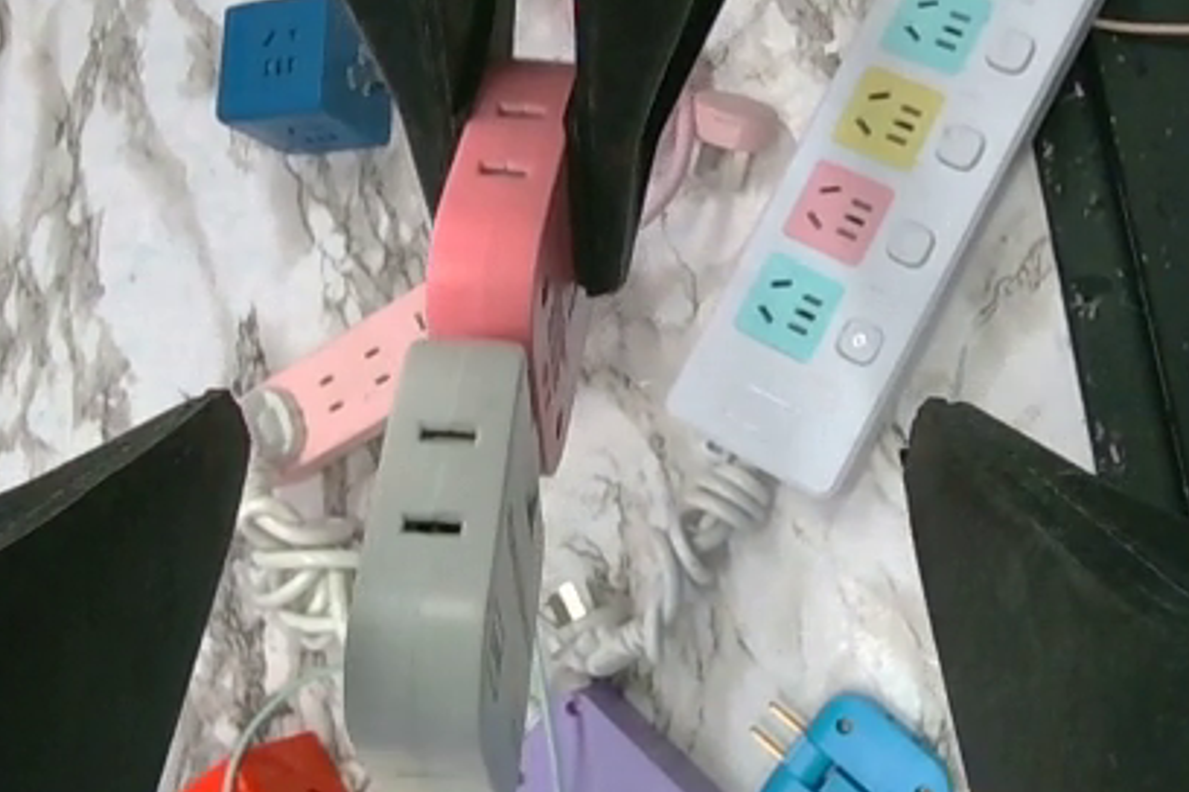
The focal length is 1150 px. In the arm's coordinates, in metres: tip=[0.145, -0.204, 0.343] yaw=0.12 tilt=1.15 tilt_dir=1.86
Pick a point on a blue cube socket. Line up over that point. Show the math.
Blue cube socket: pixel (301, 85)
Going straight down, the gripper lands at: (922, 527)
Offset right in the picture ~ -0.250 m
Offset up in the picture ~ 0.198 m
Picture right, in the arm's axes = (cos(yaw), sin(yaw)) = (cos(0.12), sin(0.12)) = (0.993, 0.120)
Picture up, in the arm's axes = (-sin(yaw), cos(yaw)) = (-0.120, 0.993)
Move = offset right * picture right + offset up * picture up = -0.250 * (0.993, 0.120) + 0.198 * (-0.120, 0.993) = (-0.272, 0.167) m
New position = tip + move = (0.145, -0.204) + (-0.272, 0.167) = (-0.127, -0.037) m
Distance to move = sqrt((-0.272)**2 + 0.167**2) = 0.319 m
Lined up before moving (within 0.02 m)? 0.319 >= 0.02, so no
